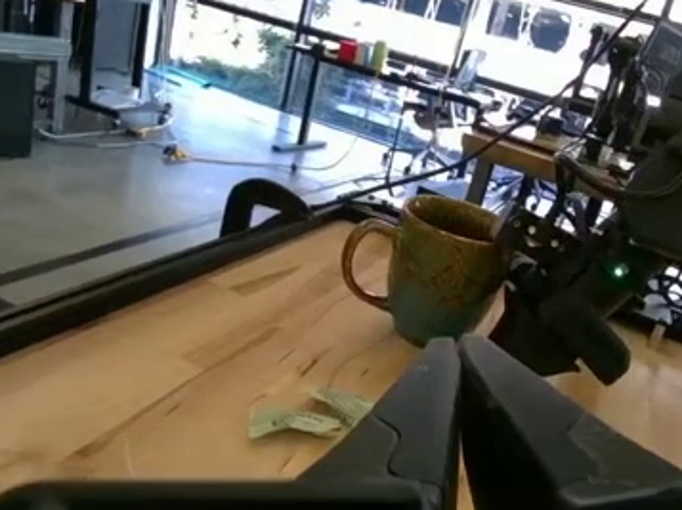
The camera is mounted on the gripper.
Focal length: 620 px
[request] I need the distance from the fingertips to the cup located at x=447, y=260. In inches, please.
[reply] 15.4 in
